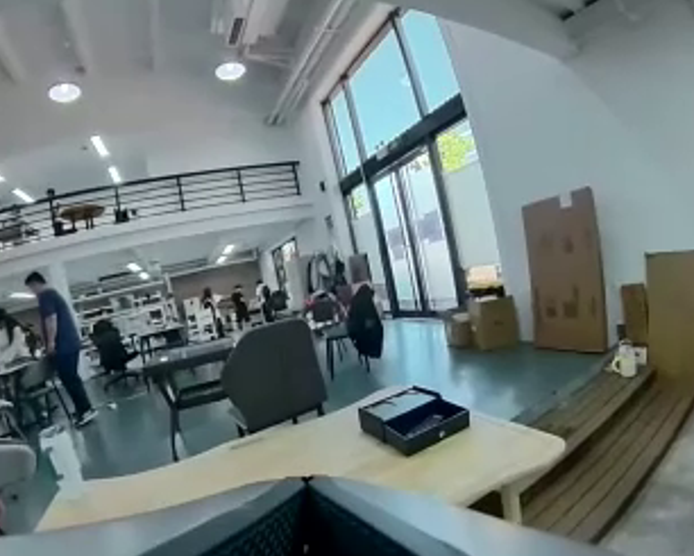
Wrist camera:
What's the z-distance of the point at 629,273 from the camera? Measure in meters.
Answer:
2.31
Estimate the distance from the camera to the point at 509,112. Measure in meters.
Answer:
2.95
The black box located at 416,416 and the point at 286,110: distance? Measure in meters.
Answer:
7.02
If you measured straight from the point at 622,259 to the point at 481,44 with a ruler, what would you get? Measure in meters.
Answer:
2.33
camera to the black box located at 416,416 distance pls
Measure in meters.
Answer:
1.01
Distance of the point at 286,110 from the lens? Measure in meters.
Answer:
6.68
